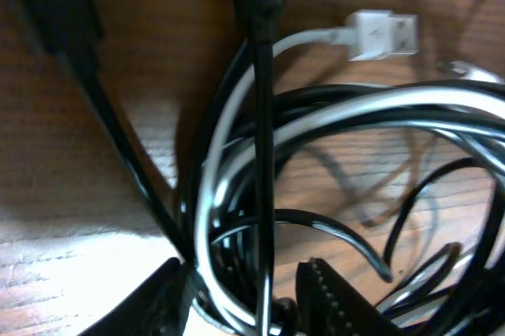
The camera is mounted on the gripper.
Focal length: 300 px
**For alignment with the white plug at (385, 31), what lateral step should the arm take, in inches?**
right 1.8 inches

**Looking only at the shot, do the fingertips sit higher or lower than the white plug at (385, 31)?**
lower

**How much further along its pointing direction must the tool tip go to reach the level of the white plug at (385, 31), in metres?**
0.038 metres

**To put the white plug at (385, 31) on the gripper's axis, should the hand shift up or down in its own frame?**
up

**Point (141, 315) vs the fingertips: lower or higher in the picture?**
lower

